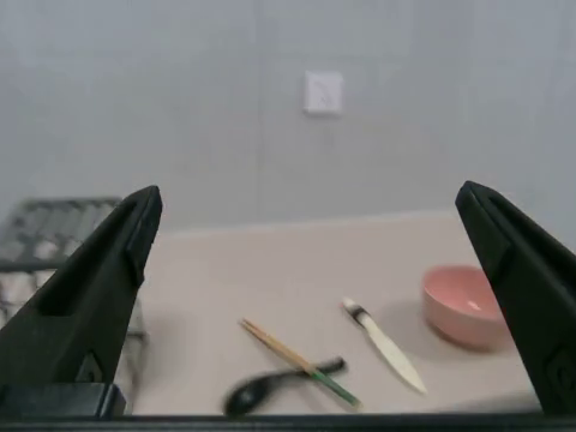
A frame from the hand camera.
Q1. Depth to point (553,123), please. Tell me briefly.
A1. 110.3 cm from the camera.

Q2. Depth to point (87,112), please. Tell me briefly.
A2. 80.0 cm from the camera.

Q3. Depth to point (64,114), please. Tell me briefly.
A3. 79.1 cm from the camera.

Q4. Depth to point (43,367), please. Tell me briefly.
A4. 6.7 cm from the camera.

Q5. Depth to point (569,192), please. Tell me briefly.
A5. 120.5 cm from the camera.

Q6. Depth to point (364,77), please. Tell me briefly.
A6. 92.0 cm from the camera.

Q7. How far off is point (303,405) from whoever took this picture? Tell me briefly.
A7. The depth is 45.4 cm.

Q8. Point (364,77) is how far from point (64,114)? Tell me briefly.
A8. Roughly 65.3 cm.

